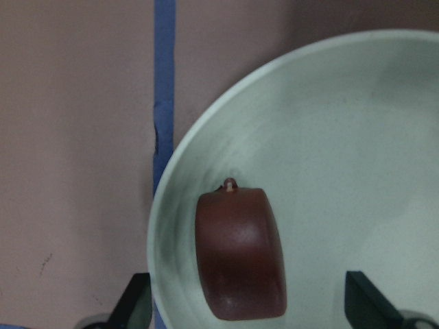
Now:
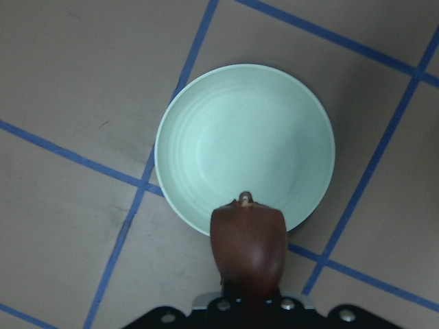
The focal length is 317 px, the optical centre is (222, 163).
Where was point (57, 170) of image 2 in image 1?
out of view
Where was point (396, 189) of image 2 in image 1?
out of view
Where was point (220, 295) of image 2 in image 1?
on the gripper
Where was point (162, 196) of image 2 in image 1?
out of view
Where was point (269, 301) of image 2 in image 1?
on the gripper
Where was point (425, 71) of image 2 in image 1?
out of view
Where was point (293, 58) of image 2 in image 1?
out of view
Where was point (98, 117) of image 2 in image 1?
[29, 254]
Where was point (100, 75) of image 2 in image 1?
out of view
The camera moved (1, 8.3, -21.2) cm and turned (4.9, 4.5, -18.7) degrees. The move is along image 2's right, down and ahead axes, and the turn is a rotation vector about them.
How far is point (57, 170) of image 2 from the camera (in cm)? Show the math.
Match in image 1: out of view, so can't triangulate
Depth by eye ≈ 39.6 cm
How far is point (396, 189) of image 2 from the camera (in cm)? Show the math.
Match in image 1: out of view, so can't triangulate
Depth by eye ≈ 37.4 cm
